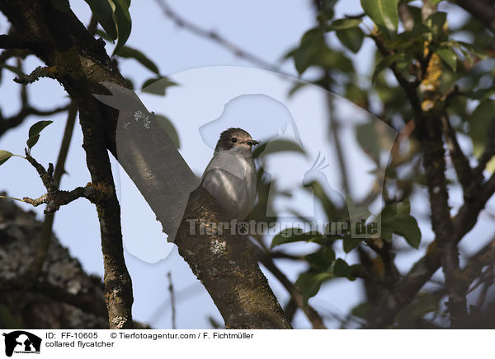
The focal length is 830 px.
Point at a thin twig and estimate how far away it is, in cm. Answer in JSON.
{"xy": [51, 216], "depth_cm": 91.3}
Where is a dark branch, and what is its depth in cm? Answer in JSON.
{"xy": [289, 287], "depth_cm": 95.1}
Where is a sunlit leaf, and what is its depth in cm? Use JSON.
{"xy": [294, 236], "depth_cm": 78.8}
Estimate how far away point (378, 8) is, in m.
0.76
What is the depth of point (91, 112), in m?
0.69
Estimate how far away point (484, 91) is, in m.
0.85
